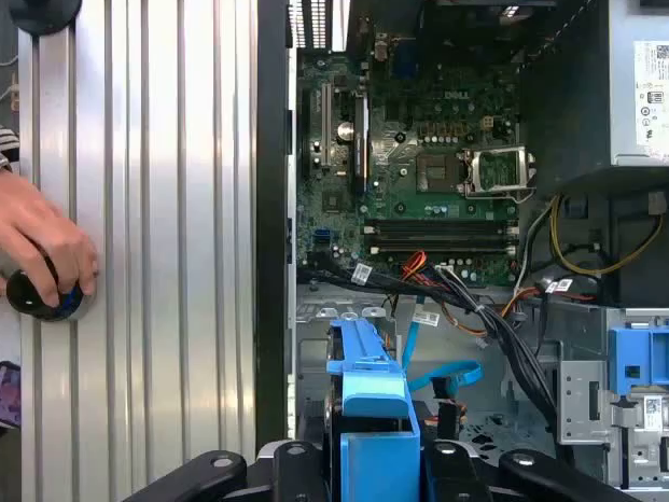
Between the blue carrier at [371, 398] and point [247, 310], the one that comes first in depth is the blue carrier at [371, 398].
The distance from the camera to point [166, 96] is 470 millimetres.
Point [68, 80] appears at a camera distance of 470 millimetres.
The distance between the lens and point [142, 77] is 470 millimetres.
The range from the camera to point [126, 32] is 473 millimetres.
